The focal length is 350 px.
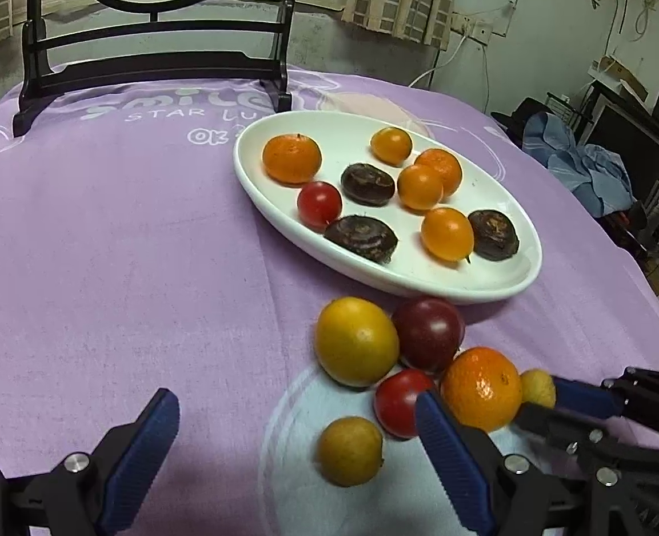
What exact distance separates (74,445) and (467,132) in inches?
21.99

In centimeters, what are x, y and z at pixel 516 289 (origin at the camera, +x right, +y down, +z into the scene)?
(11.4, 1.1, 19.2)

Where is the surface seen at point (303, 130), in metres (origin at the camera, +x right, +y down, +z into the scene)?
(-0.022, -0.129, 0.313)

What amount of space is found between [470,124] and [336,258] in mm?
475

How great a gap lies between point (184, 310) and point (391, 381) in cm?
10.6

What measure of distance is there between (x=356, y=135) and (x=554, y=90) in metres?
1.41

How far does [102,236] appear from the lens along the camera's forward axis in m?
0.19

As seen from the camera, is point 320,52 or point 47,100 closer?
point 47,100

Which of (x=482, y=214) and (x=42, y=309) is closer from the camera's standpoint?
(x=42, y=309)

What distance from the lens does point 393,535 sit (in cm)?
11.1

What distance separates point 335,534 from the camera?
108 mm

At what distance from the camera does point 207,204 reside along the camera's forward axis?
0.23 metres

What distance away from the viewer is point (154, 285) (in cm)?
17.1

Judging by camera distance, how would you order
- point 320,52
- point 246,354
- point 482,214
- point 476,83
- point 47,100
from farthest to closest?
point 476,83 > point 320,52 > point 47,100 > point 482,214 > point 246,354

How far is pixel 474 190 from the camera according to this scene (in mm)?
332

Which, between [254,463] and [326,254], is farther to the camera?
[326,254]

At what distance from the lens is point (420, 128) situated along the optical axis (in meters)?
0.42

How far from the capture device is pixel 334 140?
1.083ft

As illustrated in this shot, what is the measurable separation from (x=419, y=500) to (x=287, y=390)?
3.11 inches

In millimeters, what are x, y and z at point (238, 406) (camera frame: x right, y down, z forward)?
(-38, 59, 139)

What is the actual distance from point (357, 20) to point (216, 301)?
96.6 centimetres

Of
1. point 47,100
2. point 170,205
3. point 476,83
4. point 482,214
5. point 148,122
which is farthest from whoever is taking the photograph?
point 476,83

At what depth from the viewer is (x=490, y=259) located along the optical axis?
25.6 cm
